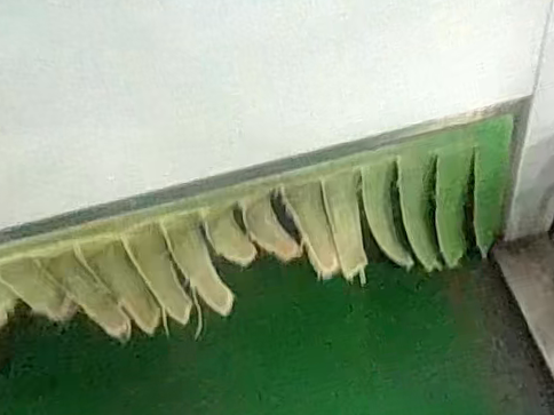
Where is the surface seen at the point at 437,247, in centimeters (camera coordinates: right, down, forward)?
(19.4, 4.8, 80.1)

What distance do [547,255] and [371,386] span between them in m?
0.27

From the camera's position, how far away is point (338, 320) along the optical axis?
868 mm

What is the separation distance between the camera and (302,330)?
856mm

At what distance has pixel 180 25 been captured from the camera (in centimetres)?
52.6

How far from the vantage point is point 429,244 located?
79.8 cm

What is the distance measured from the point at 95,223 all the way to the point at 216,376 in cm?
24.7

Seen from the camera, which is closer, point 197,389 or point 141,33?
point 141,33

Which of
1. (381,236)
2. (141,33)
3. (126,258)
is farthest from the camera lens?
(381,236)

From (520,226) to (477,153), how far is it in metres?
0.16

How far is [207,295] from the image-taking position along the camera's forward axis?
0.79 m

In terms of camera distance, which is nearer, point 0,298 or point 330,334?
point 0,298

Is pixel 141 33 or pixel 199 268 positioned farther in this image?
pixel 199 268

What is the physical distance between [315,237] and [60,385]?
34.1 centimetres

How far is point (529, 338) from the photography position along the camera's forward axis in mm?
771

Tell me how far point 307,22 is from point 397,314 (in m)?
0.45

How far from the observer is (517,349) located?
0.77 metres

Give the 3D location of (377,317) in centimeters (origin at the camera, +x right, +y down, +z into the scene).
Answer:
(12.9, 14.1, 86.0)

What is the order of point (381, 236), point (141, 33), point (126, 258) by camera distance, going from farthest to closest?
point (381, 236), point (126, 258), point (141, 33)

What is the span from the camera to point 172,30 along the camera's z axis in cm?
52.7

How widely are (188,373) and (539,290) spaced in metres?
0.43

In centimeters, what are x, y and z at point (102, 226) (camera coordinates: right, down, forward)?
(-16.7, 1.8, 66.8)

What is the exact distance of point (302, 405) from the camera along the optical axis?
796 mm
